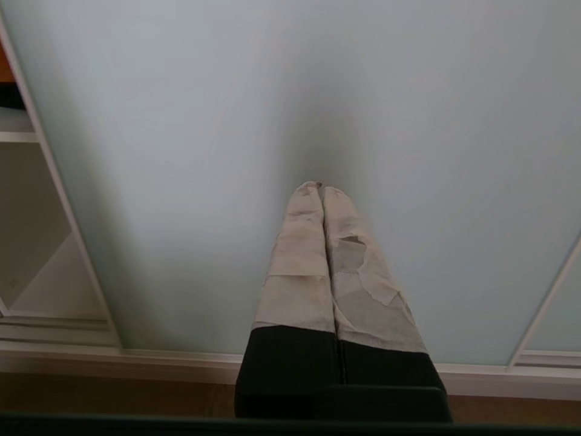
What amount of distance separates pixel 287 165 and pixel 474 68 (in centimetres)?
26.0

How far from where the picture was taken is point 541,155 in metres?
0.523

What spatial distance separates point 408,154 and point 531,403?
0.659m

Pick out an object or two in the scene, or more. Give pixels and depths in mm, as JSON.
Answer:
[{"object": "door", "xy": [257, 121], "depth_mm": 512}]

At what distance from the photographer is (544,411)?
2.652ft

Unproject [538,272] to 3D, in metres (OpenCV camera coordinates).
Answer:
(0.405, 0.089, 0.639)

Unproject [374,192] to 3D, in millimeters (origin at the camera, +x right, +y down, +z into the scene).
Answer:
(121, -37, 565)

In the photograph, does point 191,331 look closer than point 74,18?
No

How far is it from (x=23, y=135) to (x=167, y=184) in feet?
0.794

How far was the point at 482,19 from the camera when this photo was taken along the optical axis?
17.00 inches

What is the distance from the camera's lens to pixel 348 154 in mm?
534

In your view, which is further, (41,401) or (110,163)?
(41,401)

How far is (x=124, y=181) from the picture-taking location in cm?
57.2

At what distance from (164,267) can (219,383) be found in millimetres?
323

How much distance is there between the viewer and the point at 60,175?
0.569 metres

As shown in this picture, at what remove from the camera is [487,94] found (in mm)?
479

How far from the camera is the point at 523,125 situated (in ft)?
1.642
